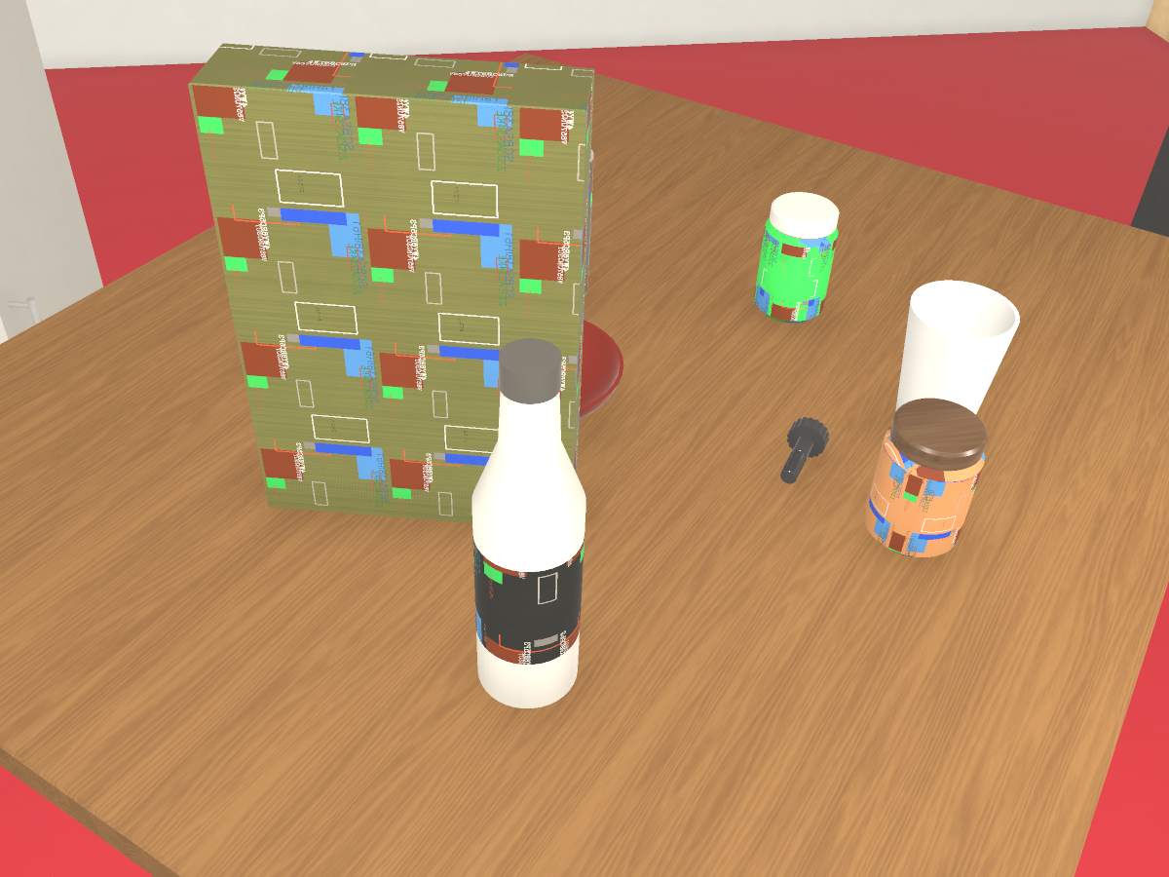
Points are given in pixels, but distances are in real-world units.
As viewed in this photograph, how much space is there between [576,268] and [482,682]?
0.248m

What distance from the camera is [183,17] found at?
130.14 inches

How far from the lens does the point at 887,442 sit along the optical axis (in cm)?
75.3

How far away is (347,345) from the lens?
701 millimetres

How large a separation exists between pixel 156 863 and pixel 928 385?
0.578 m

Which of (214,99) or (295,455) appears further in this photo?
(295,455)

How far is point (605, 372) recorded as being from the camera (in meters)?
0.897

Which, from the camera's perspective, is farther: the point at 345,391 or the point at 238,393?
the point at 238,393

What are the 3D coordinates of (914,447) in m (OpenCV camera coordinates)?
(0.206, 0.006, 0.726)

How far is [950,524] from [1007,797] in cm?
18.3

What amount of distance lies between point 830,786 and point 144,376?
0.594 meters

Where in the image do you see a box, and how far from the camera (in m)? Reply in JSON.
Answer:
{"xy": [393, 260], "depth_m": 0.659}

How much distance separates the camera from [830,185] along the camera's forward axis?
3.884 ft

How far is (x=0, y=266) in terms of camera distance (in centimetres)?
148.4

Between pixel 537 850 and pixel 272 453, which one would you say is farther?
pixel 272 453

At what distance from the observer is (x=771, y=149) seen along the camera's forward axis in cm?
124.2

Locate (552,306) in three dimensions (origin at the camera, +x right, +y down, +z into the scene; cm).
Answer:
(-1.8, -7.6, 67.1)

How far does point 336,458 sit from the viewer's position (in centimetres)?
76.1
